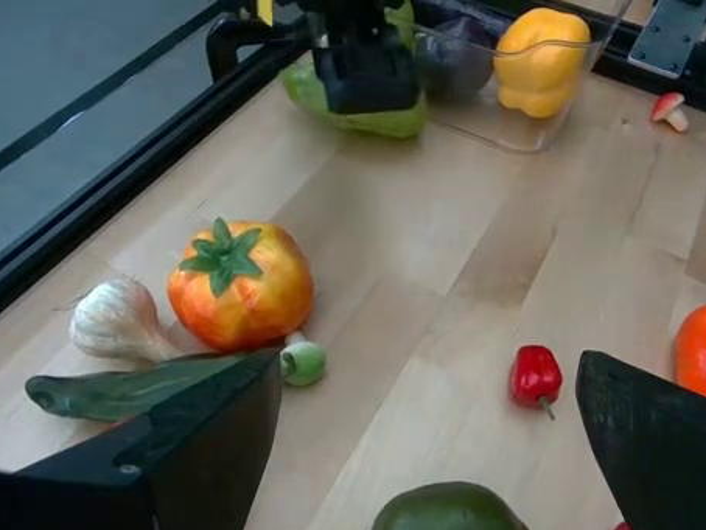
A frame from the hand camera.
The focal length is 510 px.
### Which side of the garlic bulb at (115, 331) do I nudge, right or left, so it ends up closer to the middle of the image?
left

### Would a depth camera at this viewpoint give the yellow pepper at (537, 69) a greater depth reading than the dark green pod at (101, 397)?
yes

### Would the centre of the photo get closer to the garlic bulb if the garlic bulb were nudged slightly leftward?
no

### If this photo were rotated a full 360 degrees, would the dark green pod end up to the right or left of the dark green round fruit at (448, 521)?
left

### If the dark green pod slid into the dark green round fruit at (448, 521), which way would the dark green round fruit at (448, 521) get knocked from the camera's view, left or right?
right

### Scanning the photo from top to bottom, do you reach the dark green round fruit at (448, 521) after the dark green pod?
yes

